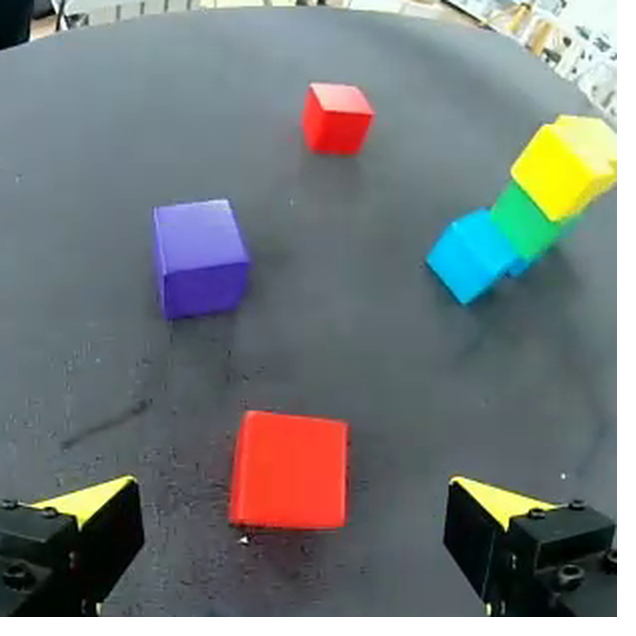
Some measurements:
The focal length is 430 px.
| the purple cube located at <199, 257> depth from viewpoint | 5 inches. |
